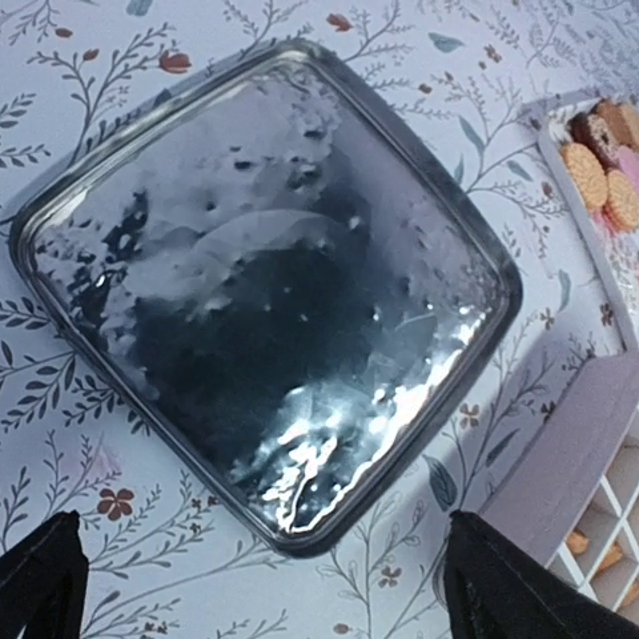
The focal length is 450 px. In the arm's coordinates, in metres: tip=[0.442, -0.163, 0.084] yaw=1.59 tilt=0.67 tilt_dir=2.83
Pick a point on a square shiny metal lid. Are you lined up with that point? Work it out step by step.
Square shiny metal lid: at (268, 293)
Spot straight below the gripper: (215, 481)
Gap right in the picture ≈ 0.021 m
Gap up in the picture ≈ 0.077 m
Picture right, in the arm's axes = (cos(yaw), sin(yaw)) = (cos(1.59), sin(1.59)) = (-0.019, 1.000)
Picture up, in the arm's axes = (-sin(yaw), cos(yaw)) = (-1.000, -0.019)
Move = gap right × picture right + gap up × picture up = 0.021 × (-0.019, 1.000) + 0.077 × (-1.000, -0.019) = (-0.077, 0.020) m
Target = tip + move = (0.442, -0.163) + (-0.077, 0.020) = (0.365, -0.143) m
Length of the move = √((-0.077)² + 0.020²) = 0.080 m
Lined up (within 0.02 m)? 0.080 ≥ 0.02, so no
